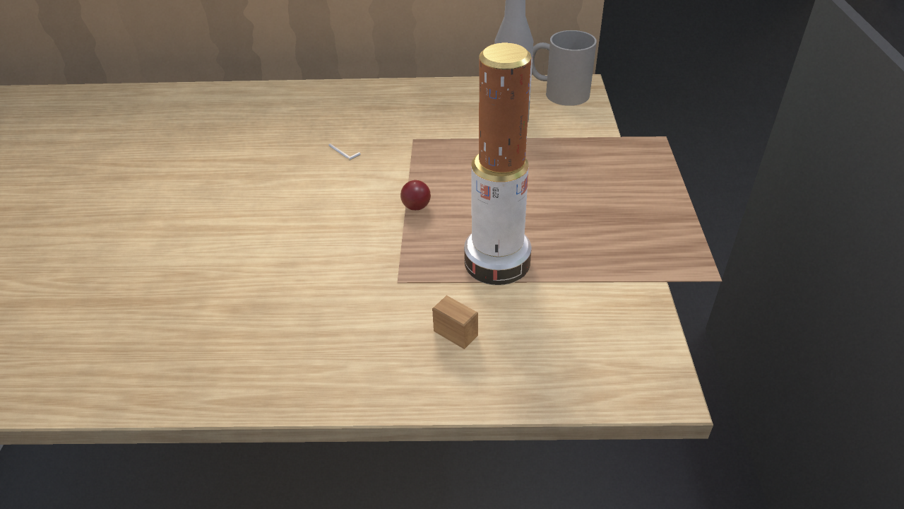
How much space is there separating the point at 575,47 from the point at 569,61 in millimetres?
74

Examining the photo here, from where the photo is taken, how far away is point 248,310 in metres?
0.84

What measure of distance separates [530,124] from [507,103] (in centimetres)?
44.7

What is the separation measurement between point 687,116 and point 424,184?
1.82m

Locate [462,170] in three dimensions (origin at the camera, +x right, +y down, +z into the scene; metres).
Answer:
(0.016, -0.129, 1.051)

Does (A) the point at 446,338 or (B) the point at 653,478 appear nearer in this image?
(A) the point at 446,338

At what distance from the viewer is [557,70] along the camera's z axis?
1.15 meters

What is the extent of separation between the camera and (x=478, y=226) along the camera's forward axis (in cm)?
82.9

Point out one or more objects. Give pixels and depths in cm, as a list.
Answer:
- mug (568, 66): 113.9 cm
- ball (415, 195): 95.0 cm

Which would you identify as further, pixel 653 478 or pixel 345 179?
pixel 653 478

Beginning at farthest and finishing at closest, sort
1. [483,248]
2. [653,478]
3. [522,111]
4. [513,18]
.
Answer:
[653,478], [513,18], [483,248], [522,111]

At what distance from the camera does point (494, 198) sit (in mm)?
787

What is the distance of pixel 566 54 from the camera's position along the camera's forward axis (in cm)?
112.6

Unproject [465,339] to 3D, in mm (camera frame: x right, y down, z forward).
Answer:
(15, 96, 780)

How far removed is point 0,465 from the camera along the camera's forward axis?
4.952 ft

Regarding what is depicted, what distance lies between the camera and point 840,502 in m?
1.13

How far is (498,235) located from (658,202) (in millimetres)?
290

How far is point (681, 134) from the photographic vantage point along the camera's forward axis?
2.42 metres
